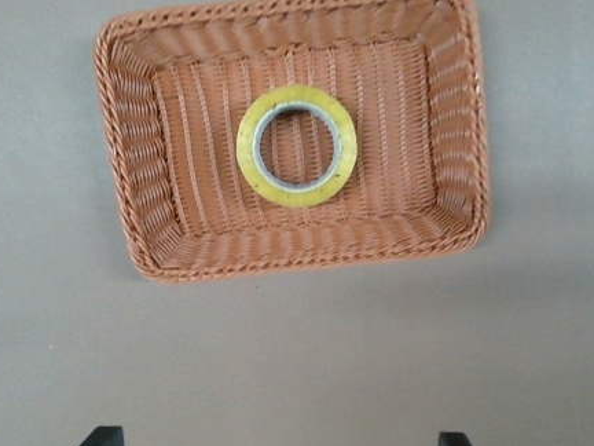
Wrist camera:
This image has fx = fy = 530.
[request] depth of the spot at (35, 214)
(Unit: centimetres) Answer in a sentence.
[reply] The camera sees the spot at (35, 214) at a depth of 57.0 cm.
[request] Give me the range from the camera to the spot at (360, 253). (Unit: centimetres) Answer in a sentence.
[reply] The spot at (360, 253) lies at roughly 50.9 cm from the camera.
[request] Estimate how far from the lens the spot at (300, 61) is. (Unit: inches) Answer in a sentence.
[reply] Measured from the camera, the spot at (300, 61) is 21.3 in away.
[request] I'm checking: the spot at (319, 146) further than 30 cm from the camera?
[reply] yes
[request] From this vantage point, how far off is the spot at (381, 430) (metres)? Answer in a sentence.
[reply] The depth of the spot at (381, 430) is 0.595 m.
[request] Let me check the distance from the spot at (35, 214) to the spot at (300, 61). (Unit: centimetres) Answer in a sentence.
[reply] Measured point to point, the spot at (35, 214) and the spot at (300, 61) are 31.9 cm apart.
